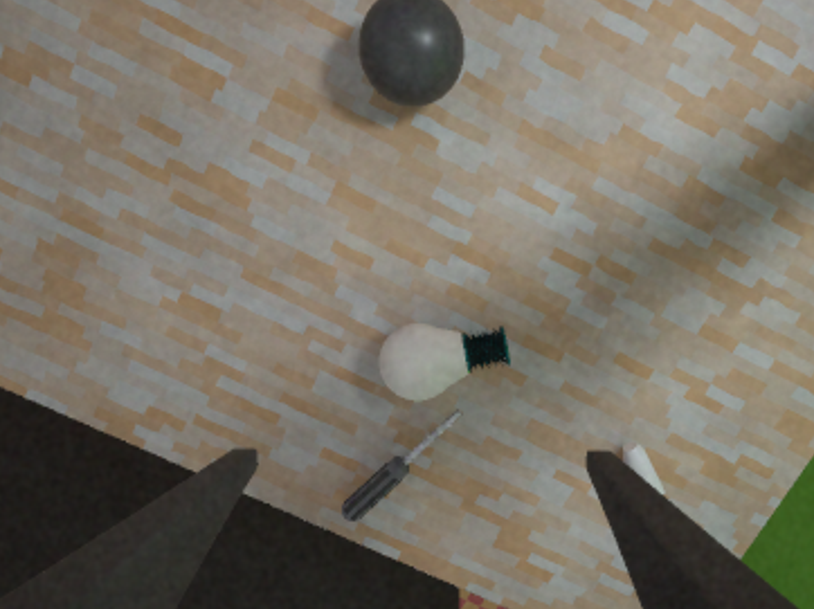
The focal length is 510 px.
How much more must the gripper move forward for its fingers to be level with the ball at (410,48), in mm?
Still 128 millimeters.
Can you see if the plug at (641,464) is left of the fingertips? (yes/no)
No.
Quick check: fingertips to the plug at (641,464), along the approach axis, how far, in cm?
Estimated 16.5 centimeters.
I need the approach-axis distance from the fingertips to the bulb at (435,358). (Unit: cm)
13.9 centimeters more.
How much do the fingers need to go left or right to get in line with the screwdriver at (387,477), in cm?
Probably 3.3 centimeters to the left.
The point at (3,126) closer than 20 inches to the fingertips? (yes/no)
Yes.
